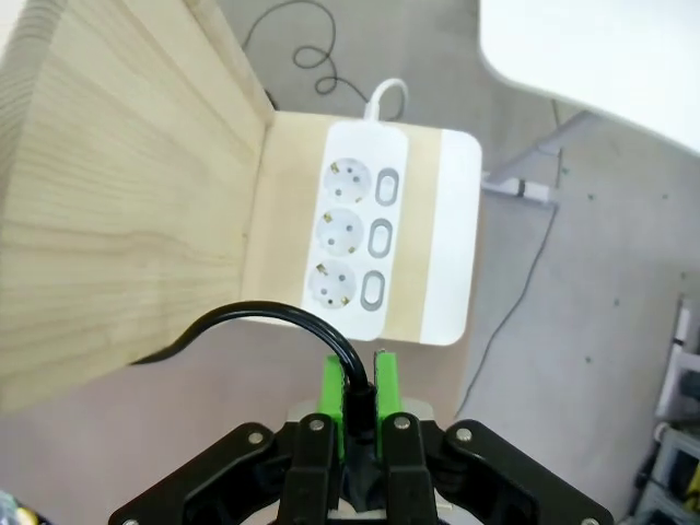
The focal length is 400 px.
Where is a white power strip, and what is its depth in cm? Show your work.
Location: (356, 230)
Opposite edges: (315, 223), (398, 234)
Size in the image = √((398 - 315)² + (234 - 223)²) = 84 px
True size ≈ 6.6 cm
Depth = focal length · true size / size in the image = 400 · 6.6 / 84 = 31.4 cm
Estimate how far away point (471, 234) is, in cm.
35.1
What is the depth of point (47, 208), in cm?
10.5
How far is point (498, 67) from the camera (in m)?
0.41
